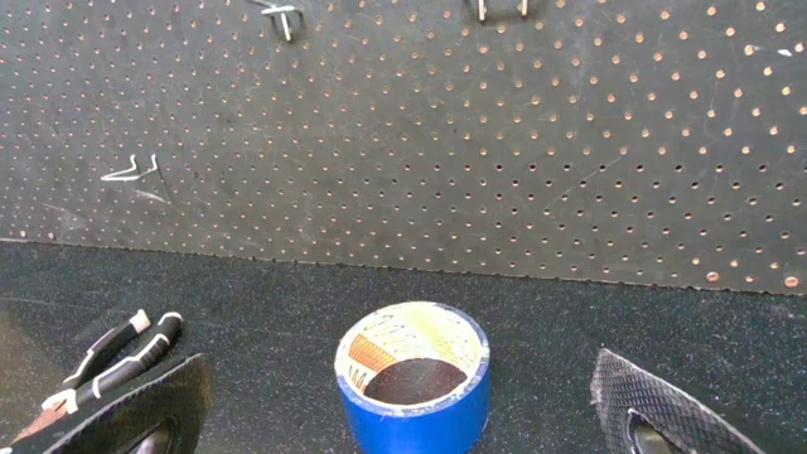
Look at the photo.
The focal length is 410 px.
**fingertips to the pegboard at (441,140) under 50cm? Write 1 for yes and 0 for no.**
1

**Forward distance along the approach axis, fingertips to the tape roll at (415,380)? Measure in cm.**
About 12.3cm, forward only.

